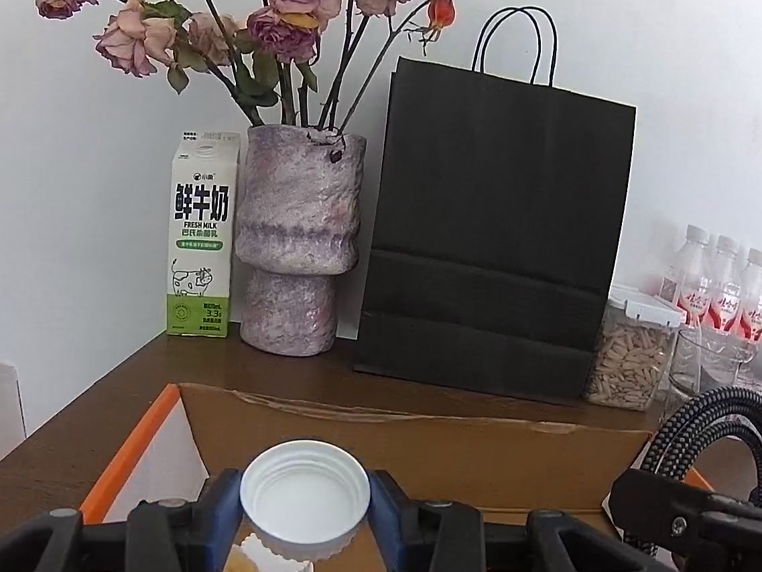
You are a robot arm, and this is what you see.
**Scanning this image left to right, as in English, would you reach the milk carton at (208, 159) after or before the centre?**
Before.

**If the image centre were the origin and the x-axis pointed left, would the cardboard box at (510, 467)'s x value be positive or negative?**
Negative.

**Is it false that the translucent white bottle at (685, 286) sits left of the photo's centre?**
Yes.

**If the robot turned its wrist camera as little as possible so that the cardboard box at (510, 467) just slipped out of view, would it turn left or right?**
Left.

